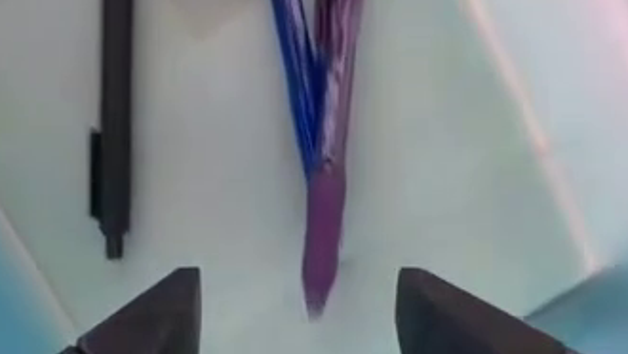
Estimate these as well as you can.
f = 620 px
Would it be wrong to deny that the black pen at column 117, row 35 is to the left of the purple pen at column 335, row 54, from the camera's perspective?
yes
Suppose the picture is mirrored left-to-right. Is the purple pen at column 335, row 54 then to the left or right of the black pen at column 117, row 35?
left
